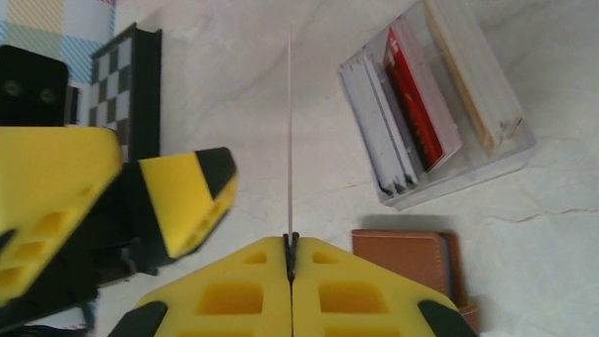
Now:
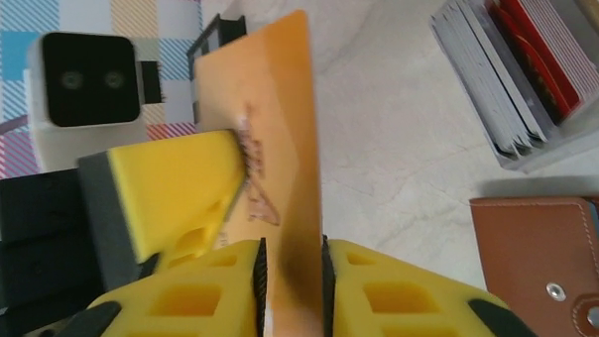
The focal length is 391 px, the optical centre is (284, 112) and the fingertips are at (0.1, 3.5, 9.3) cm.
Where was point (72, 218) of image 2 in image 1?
out of view
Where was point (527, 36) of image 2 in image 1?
[411, 95]
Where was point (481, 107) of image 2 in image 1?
[371, 149]
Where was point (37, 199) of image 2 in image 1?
out of view
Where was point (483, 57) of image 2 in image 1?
[377, 107]
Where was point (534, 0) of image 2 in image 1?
[419, 67]
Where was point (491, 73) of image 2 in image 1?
[382, 121]
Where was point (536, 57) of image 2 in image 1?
[416, 114]
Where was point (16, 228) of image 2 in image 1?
out of view
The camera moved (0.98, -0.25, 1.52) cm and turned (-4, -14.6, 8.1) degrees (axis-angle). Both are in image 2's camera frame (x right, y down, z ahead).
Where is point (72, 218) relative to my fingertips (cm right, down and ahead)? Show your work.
Match in image 1: out of view, so can't triangulate
Depth by eye ≈ 14.5 cm
Right of the camera = (x − centre x) × depth ÷ focal length = (72 − 284) × 14.5 ÷ 391 = -7.9 cm
Down from the camera = (y − centre y) × depth ÷ focal length = (218 − 112) × 14.5 ÷ 391 = 3.9 cm
Offset = (right, down, depth) − fingertips = (-7.9, 3.9, 14.5) − (0.1, 3.5, 9.3) = (-8.0, 0.4, 5.2) cm
If I closed now, would that point be between the fingertips? no
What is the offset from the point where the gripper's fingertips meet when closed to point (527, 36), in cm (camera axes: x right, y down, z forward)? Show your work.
Match in image 1: (411, 95)
Lens distortion: small
With the camera's turn undone = (411, 95) rotated by (4, 14.6, -8.1) degrees = (529, 36)
Parallax in x = 529 − 527 = 2 px, too small to triangulate
Depth by eye ≈ 19.2 cm
Right of the camera = (x − centre x) × depth ÷ focal length = (527 − 284) × 19.2 ÷ 391 = 11.9 cm
Down from the camera = (y − centre y) × depth ÷ focal length = (36 − 112) × 19.2 ÷ 391 = -3.7 cm
Offset = (right, down, depth) − fingertips = (11.9, -3.7, 19.2) − (0.1, 3.5, 9.3) = (11.8, -7.2, 9.9) cm
If I closed now, would that point be between the fingertips? no
